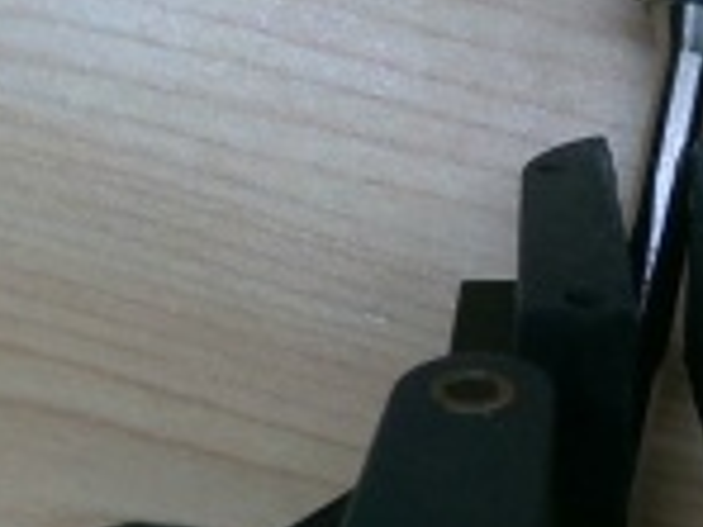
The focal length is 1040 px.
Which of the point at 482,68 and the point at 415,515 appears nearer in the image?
the point at 415,515

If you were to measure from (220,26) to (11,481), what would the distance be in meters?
0.06

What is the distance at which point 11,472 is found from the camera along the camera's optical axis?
132mm

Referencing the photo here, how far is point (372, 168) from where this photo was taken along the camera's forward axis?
0.12m

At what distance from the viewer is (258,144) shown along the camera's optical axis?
0.416 ft

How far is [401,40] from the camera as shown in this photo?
0.12 m

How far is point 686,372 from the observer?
9.1 centimetres

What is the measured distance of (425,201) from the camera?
122 mm

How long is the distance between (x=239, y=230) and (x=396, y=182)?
19 millimetres

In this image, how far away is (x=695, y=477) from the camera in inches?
3.88

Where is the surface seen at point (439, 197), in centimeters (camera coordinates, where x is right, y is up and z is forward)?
(1.1, 0.8, 12.1)

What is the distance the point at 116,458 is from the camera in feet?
0.42

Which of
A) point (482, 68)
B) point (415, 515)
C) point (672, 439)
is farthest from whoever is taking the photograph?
point (482, 68)

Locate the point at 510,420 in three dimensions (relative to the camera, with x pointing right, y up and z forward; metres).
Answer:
(0.010, -0.010, 0.067)

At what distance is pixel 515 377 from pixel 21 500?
8.0cm

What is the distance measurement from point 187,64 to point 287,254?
0.086ft

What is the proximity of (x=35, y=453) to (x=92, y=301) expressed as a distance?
1.8 centimetres

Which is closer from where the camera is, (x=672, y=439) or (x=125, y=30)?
(x=672, y=439)

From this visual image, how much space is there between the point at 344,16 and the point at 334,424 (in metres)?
0.05

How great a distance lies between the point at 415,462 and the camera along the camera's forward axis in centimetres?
6.4

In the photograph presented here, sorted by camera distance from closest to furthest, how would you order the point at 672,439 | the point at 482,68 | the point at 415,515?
the point at 415,515
the point at 672,439
the point at 482,68

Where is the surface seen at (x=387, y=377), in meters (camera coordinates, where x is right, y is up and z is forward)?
(0.005, -0.013, 0.122)

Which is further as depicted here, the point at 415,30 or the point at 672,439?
the point at 415,30
